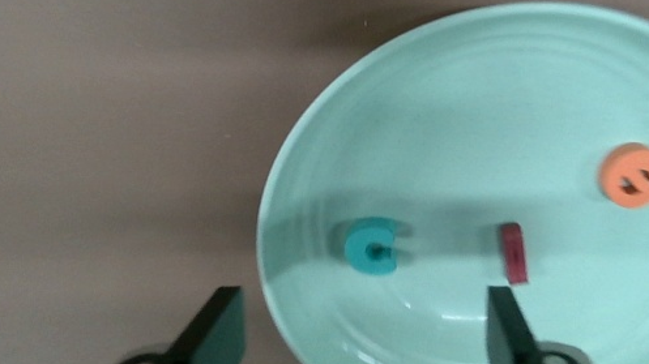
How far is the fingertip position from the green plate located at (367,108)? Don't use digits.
Three inches
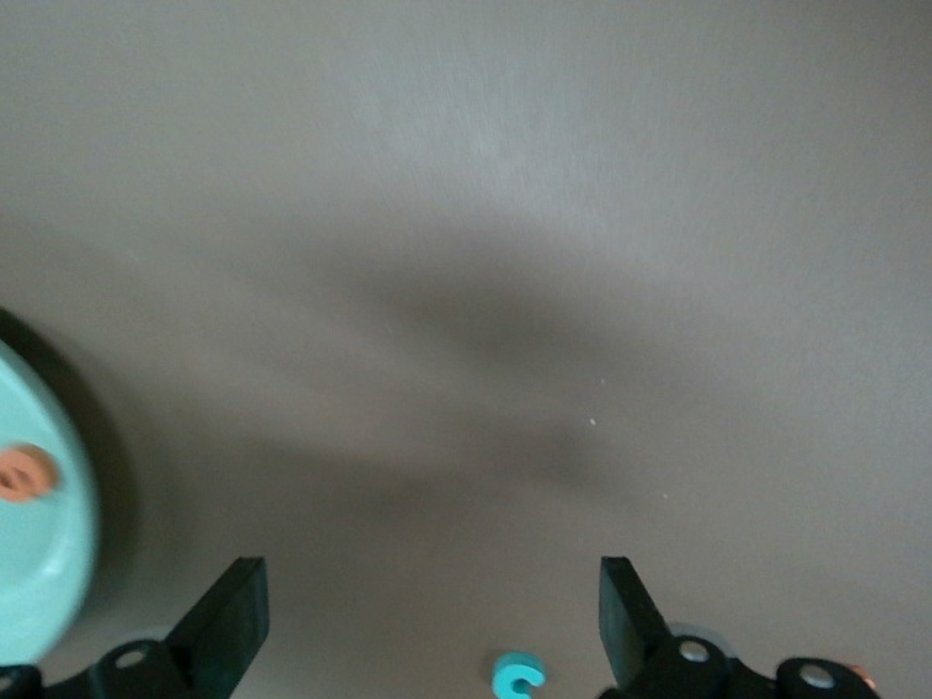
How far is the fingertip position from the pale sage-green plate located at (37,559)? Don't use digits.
Eight inches
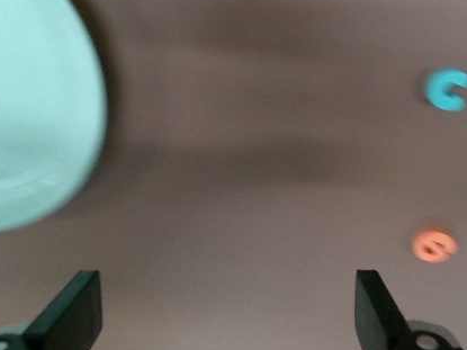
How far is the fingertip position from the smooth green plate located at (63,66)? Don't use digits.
Six inches
